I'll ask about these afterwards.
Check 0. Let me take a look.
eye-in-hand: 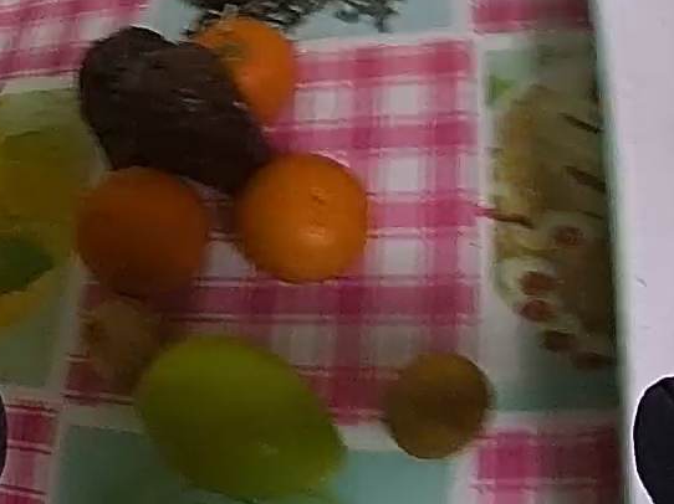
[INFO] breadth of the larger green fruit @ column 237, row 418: 0.05 m
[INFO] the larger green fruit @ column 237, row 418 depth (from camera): 0.17 m
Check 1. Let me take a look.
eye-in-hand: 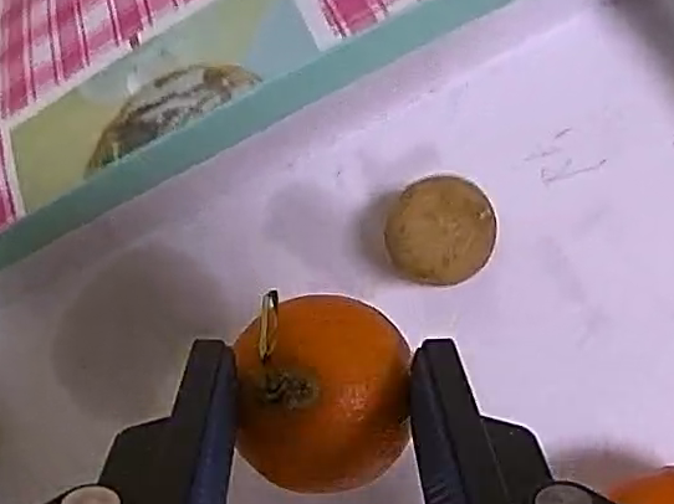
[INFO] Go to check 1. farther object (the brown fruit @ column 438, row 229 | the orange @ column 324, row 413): the brown fruit
